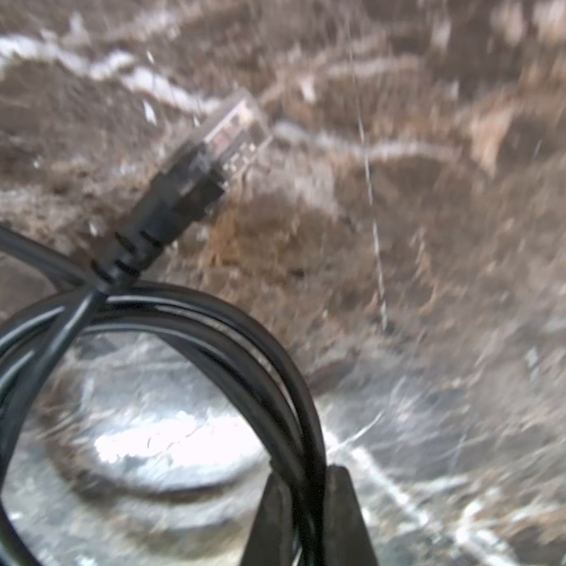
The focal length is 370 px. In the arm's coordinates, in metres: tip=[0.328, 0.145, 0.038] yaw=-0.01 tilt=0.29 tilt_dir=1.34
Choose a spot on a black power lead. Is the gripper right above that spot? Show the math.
Black power lead: pixel (308, 560)
Where the gripper would land: (305, 489)
Gap right in the image: about -0.001 m
Gap up in the image: about -0.008 m
Image right, in the arm's axes = (cos(yaw), sin(yaw)) = (cos(-0.01), sin(-0.01)) = (1.000, -0.010)
Image up, in the arm's axes = (-sin(yaw), cos(yaw)) = (0.010, 1.000)
Move = gap right * image right + gap up * image up = -0.001 * (1.000, -0.010) + (-0.008) * (0.010, 1.000) = (-0.001, -0.008) m
Goal = tip + move = (0.328, 0.145) + (-0.001, -0.008) = (0.327, 0.137) m
Length of the move = sqrt((-0.001)^2 + (-0.008)^2) = 0.008 m
Lined up (within 0.02 m)? 0.008 < 0.02, so yes
